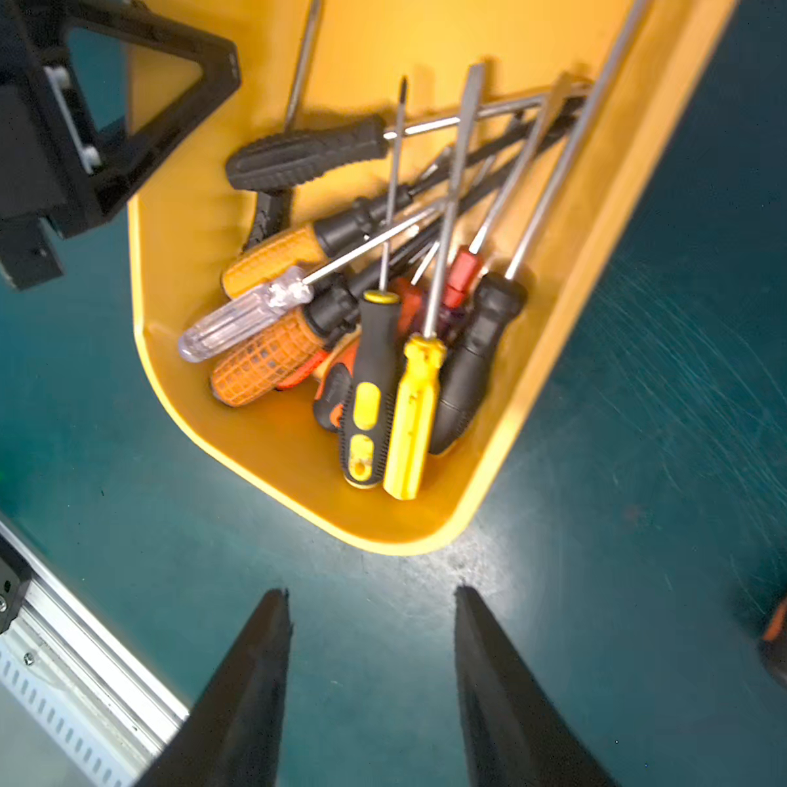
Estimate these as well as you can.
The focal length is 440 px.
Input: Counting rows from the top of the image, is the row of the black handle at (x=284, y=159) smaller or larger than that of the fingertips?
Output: smaller
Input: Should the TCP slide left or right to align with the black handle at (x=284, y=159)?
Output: left
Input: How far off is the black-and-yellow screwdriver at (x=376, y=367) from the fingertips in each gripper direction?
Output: right: 0.6 cm; up: 1.3 cm; forward: 10.0 cm
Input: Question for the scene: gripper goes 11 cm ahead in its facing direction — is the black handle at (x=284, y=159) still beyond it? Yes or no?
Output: yes
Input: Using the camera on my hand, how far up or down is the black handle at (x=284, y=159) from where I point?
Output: up: 8.3 cm
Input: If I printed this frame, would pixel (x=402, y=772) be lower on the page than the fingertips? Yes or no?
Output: yes
